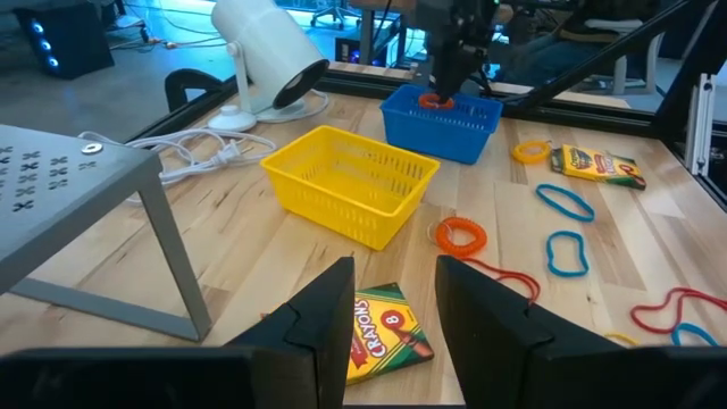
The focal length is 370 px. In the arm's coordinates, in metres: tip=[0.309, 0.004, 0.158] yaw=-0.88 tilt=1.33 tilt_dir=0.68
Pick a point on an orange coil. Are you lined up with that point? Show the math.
Orange coil: at (452, 223)
Where the gripper would land if lowered vertically: below the picture
Error right in the picture ≈ 0.089 m
Error up in the picture ≈ 0.235 m
Picture right, in the arm's axes = (cos(yaw), sin(yaw)) = (cos(-0.88), sin(-0.88)) = (0.637, -0.771)
Picture up, in the arm's axes = (-sin(yaw), cos(yaw)) = (0.771, 0.637)
Move = error right × picture right + error up × picture up = 0.089 × (0.637, -0.771) + 0.235 × (0.771, 0.637) = (0.238, 0.081) m
Goal = tip + move = (0.309, 0.004) + (0.238, 0.081) = (0.547, 0.085) m
Length of the move = √(0.238² + 0.081²) = 0.251 m
Lined up (within 0.02 m)? 0.251 ≥ 0.02, so no
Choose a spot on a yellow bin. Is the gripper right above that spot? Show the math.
Yellow bin: at (349, 181)
Where the gripper would land if lowered vertically: below the picture
Error right in the picture ≈ -0.024 m
Error up in the picture ≈ 0.307 m
Picture right, in the arm's axes = (cos(yaw), sin(yaw)) = (cos(-0.88), sin(-0.88)) = (0.637, -0.771)
Picture up, in the arm's axes = (-sin(yaw), cos(yaw)) = (0.771, 0.637)
Move = error right × picture right + error up × picture up = -0.024 × (0.637, -0.771) + 0.307 × (0.771, 0.637) = (0.221, 0.214) m
Goal = tip + move = (0.309, 0.004) + (0.221, 0.214) = (0.530, 0.218) m
Length of the move = √(0.221² + 0.214²) = 0.308 m
Lined up (within 0.02 m)? 0.308 ≥ 0.02, so no
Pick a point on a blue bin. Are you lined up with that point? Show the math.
Blue bin: at (445, 134)
Where the gripper would land if lowered vertically: below the picture
Error right in the picture ≈ 0.099 m
Error up in the picture ≈ 0.376 m
Picture right, in the arm's axes = (cos(yaw), sin(yaw)) = (cos(-0.88), sin(-0.88)) = (0.637, -0.771)
Picture up, in the arm's axes = (-sin(yaw), cos(yaw)) = (0.771, 0.637)
Move = error right × picture right + error up × picture up = 0.099 × (0.637, -0.771) + 0.376 × (0.771, 0.637) = (0.353, 0.163) m
Goal = tip + move = (0.309, 0.004) + (0.353, 0.163) = (0.662, 0.167) m
Length of the move = √(0.353² + 0.163²) = 0.389 m
Lined up (within 0.02 m)? 0.389 ≥ 0.02, so no
